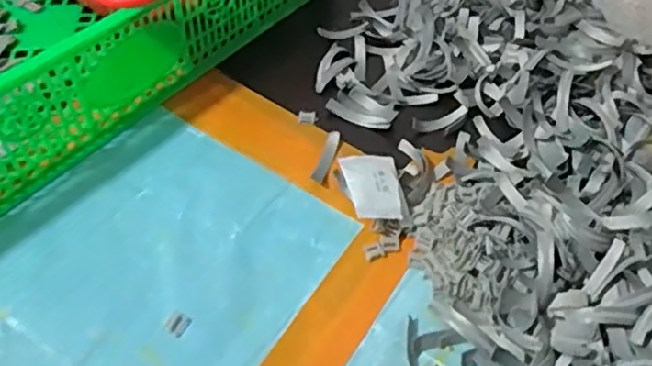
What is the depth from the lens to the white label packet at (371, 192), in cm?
45.6
